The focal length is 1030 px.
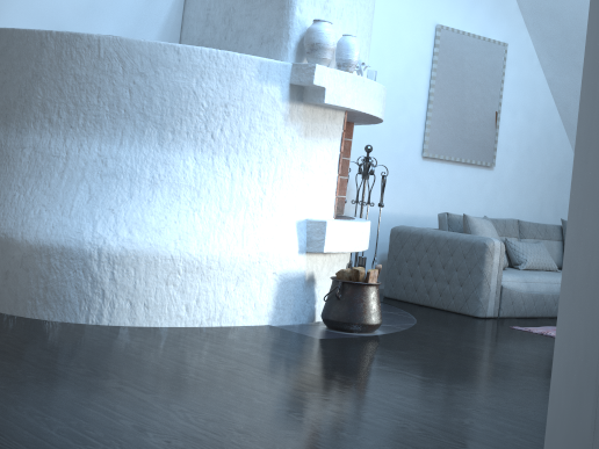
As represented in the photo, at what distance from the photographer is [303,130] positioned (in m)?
6.41

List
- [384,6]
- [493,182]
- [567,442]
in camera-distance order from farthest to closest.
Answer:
[493,182] > [384,6] > [567,442]

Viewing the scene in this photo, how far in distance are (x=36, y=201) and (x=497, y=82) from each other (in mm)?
5137

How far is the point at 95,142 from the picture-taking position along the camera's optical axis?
597 centimetres

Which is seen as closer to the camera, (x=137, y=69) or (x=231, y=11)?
(x=137, y=69)

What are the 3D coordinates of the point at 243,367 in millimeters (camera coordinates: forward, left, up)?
(4809, 253, -648)

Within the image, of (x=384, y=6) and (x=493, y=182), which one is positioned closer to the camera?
(x=384, y=6)

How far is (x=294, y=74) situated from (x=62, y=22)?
61.8 inches

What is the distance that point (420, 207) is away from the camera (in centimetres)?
911

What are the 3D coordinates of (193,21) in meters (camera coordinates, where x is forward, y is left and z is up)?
(7.08, 0.73, 1.40)

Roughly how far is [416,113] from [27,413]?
234 inches

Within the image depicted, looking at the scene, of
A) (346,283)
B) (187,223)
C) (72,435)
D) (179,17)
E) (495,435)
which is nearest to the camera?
(72,435)

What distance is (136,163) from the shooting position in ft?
19.4

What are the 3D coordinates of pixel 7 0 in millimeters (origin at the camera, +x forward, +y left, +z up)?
(6406, 1789, 1380)

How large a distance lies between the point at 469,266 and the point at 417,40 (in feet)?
7.23

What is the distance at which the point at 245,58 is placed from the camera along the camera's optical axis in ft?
20.0

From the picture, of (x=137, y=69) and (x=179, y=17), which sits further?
(x=179, y=17)

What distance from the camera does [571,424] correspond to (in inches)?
93.1

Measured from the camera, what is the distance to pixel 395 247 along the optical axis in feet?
27.9

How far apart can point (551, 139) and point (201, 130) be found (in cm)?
520

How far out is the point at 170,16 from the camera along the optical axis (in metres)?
7.12

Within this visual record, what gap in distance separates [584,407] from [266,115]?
13.8 ft

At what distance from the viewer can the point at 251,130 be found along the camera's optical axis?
617 cm
